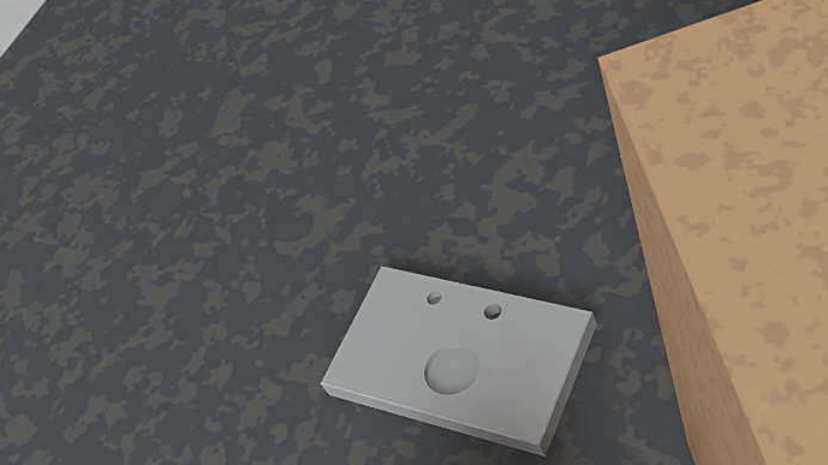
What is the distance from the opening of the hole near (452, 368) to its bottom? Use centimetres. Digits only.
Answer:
0.3
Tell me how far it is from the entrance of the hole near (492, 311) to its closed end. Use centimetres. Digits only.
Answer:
0.6
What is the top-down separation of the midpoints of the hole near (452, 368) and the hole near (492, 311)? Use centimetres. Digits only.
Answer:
2.5
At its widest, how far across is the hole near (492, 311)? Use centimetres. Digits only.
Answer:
0.6
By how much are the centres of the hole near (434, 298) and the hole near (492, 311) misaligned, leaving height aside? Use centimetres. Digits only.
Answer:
2.3
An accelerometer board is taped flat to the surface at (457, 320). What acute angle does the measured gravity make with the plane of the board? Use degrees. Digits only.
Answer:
90
